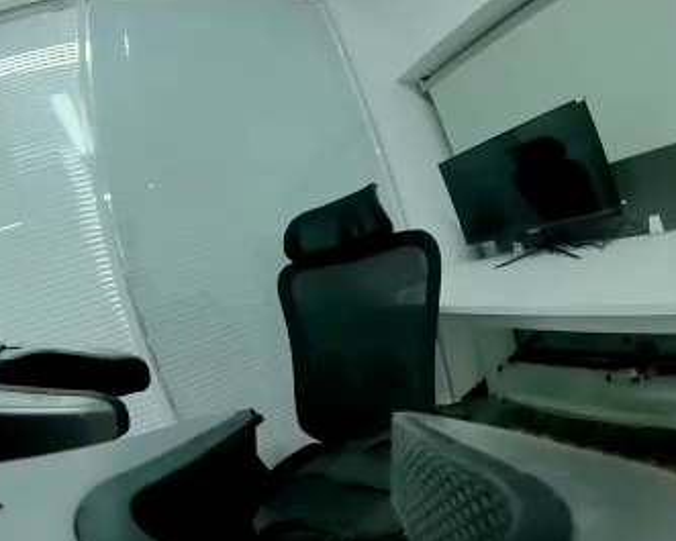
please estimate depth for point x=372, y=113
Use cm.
roughly 141.7 cm
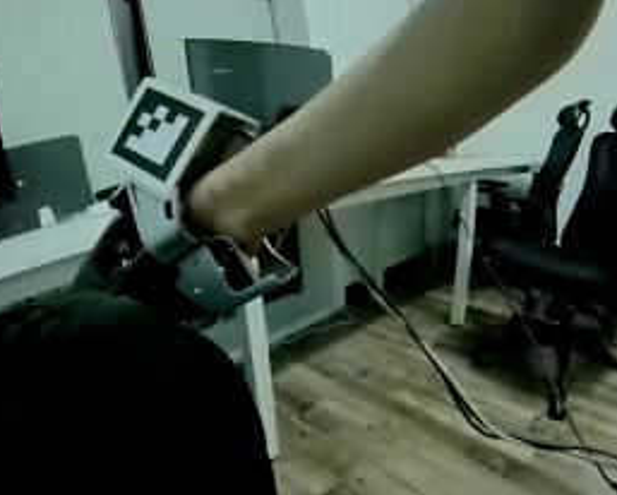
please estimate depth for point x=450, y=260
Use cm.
roughly 266.5 cm
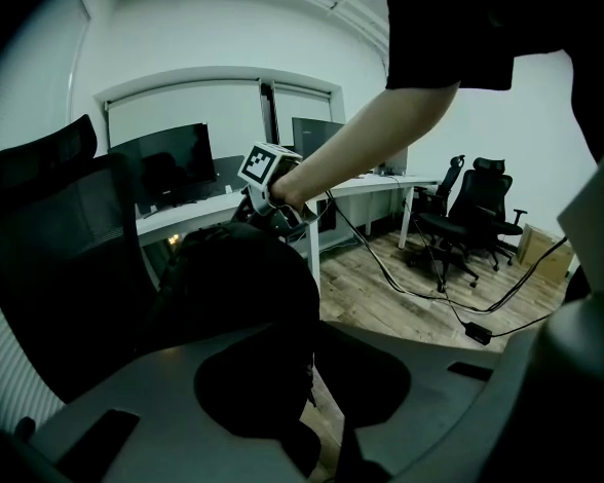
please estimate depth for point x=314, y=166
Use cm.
roughly 21.2 cm
